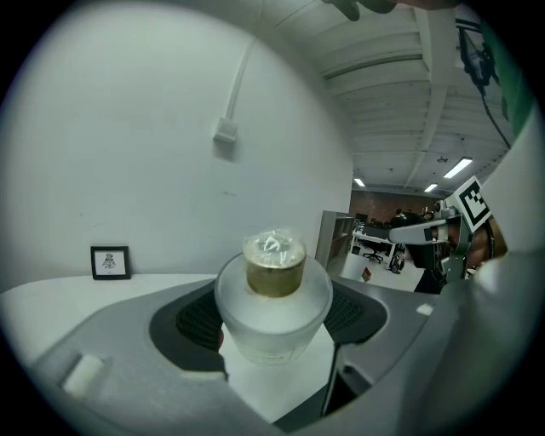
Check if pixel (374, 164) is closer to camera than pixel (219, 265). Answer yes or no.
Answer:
no
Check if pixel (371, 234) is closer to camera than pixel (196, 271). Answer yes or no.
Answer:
no
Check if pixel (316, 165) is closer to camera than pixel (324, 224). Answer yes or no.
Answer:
yes
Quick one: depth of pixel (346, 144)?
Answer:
5.1 ft
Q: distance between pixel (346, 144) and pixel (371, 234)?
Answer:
10.4 ft
